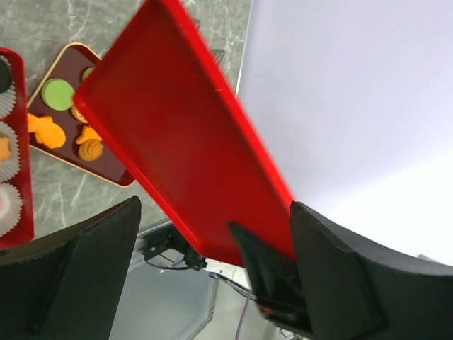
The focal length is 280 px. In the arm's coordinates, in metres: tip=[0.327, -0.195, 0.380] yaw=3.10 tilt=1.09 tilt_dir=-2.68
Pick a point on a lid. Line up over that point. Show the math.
Lid: pixel (158, 99)
Going straight down, the gripper lands: left of the image
Offset right in the image ≈ 0.048 m
Offset up in the image ≈ 0.040 m
Image right, in the arm's axes = (cos(yaw), sin(yaw)) = (cos(3.10), sin(3.10)) = (-0.999, 0.042)
Image up, in the arm's axes = (-sin(yaw), cos(yaw)) = (-0.042, -0.999)
Move = offset right · image right + offset up · image up = 0.048 · (-0.999, 0.042) + 0.040 · (-0.042, -0.999) = (-0.050, -0.038) m
New position = tip + move = (0.327, -0.195) + (-0.050, -0.038) = (0.277, -0.233) m
Distance to move = √((-0.050)² + (-0.038)²) = 0.063 m
Lined up already (within 0.02 m)? 0.063 ≥ 0.02, so no
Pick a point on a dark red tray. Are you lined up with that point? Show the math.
Dark red tray: pixel (76, 57)
Going straight down, the gripper lands: left of the image
Offset right in the image ≈ 0.160 m
Offset up in the image ≈ 0.058 m
Image right, in the arm's axes = (cos(yaw), sin(yaw)) = (cos(3.10), sin(3.10)) = (-0.999, 0.042)
Image up, in the arm's axes = (-sin(yaw), cos(yaw)) = (-0.042, -0.999)
Move = offset right · image right + offset up · image up = 0.160 · (-0.999, 0.042) + 0.058 · (-0.042, -0.999) = (-0.162, -0.051) m
New position = tip + move = (0.327, -0.195) + (-0.162, -0.051) = (0.165, -0.246) m
Distance to move = √((-0.162)² + (-0.051)²) = 0.170 m
Lined up (within 0.02 m)? 0.170 ≥ 0.02, so no
